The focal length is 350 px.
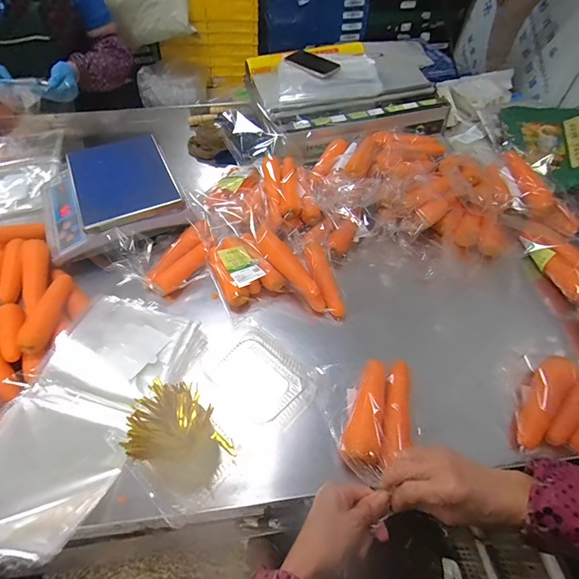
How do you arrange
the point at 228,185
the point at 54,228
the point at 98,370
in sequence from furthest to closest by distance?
the point at 228,185 → the point at 54,228 → the point at 98,370

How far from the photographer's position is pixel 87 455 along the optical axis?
0.519 metres

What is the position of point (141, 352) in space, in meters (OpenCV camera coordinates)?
(-0.258, 0.111, 0.606)

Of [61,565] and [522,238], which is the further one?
[61,565]

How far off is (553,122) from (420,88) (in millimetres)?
474

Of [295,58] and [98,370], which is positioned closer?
[98,370]

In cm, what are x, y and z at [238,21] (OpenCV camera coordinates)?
(-21.0, -110.2, 142.7)

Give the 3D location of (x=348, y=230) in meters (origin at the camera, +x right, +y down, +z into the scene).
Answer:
(0.128, -0.128, 0.753)

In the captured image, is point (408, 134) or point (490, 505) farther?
point (408, 134)

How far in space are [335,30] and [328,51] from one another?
0.589 metres

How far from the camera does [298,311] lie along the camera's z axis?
0.703m

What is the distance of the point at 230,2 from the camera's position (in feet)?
4.508

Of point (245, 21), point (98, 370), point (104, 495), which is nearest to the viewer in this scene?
point (104, 495)

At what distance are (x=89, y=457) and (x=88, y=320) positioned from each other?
24.3 cm

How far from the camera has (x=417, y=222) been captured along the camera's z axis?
787mm

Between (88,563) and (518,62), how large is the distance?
7.483 ft

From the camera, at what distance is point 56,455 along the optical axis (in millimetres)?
515

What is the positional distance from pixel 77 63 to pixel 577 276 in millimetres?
1372

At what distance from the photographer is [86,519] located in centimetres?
46.5

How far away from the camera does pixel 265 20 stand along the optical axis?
1478 millimetres

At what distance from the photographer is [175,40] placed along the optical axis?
146.1 cm

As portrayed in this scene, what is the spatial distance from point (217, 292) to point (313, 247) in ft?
0.720

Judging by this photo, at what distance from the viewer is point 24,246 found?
0.719 m
